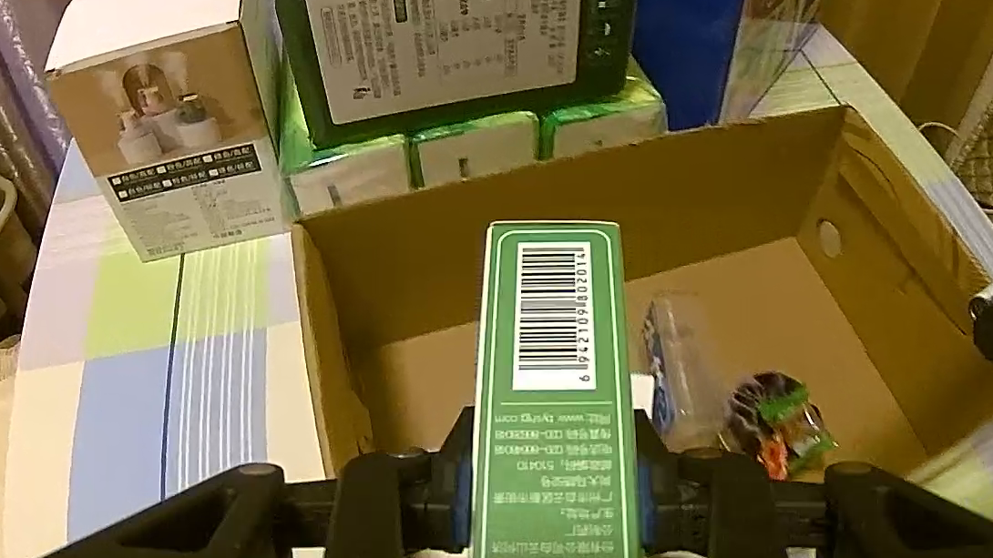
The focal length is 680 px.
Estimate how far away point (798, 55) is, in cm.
64.8
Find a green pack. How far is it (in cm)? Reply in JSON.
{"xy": [557, 529], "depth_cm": 10.6}
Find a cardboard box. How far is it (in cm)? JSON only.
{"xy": [163, 56], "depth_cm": 33.4}
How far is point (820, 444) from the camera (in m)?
0.359
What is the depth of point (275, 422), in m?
0.384
